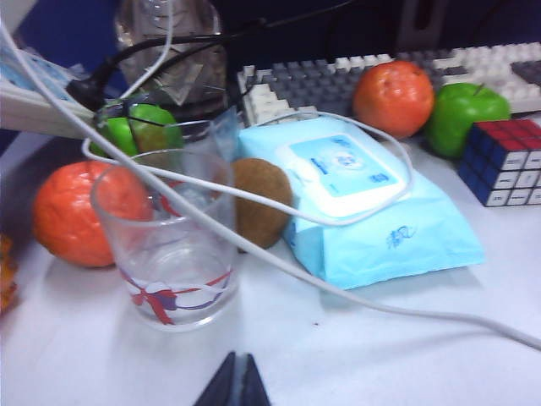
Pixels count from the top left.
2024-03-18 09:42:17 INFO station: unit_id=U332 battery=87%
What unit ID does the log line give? U332
the depth at the kiwi near (264, 224) in inches? Roughly is fine. Answer in JSON. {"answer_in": 11}
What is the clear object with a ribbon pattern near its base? It is an empty drinking glass.
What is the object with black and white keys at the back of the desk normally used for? Typing on a computer
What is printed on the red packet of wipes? The packet is light blue, not red
